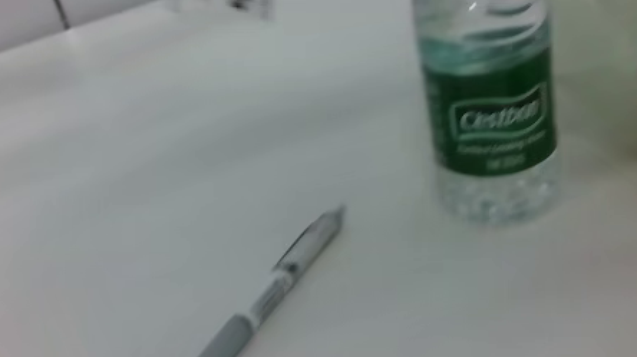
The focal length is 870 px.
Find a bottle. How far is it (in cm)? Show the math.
Pixel: (482, 19)
Edge pixels: (416, 30), (548, 19)
Span in pixels = √((548 − 416)² + (30 − 19)²) = 132 px
Actual span ≈ 5.5 cm
Depth = focal length × actual span / span in pixels = 870 × 5.5 / 132 = 36.2 cm
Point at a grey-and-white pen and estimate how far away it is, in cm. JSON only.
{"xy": [240, 330], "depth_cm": 37.4}
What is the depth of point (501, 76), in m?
0.368
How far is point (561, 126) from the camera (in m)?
0.478
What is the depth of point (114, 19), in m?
0.824
